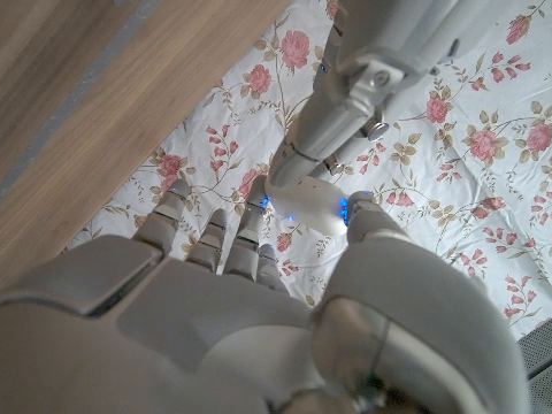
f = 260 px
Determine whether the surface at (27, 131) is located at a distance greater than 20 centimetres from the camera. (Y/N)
Y

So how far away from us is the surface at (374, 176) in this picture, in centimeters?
57.0 centimetres

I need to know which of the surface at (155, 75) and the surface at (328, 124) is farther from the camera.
the surface at (155, 75)

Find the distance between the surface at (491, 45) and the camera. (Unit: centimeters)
52.0 centimetres

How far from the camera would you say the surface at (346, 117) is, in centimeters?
9.3 centimetres

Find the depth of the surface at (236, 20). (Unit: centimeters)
41.0 centimetres

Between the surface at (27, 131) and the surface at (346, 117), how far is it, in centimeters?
34.2 centimetres

